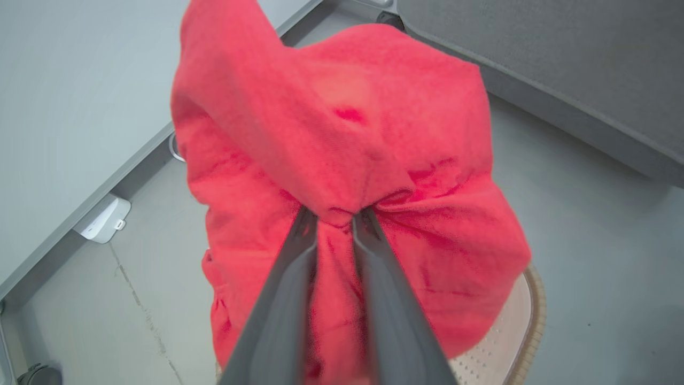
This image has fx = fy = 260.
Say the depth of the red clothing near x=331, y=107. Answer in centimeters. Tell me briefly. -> 8.7 cm or so.
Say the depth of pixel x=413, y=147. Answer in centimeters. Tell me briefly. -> 9.0 cm or so.
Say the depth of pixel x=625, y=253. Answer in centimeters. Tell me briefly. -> 35.3 cm or so.
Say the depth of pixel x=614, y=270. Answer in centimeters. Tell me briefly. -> 34.7 cm or so.
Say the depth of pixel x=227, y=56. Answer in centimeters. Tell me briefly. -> 8.0 cm or so.
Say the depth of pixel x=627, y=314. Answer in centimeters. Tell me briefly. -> 32.4 cm or so.
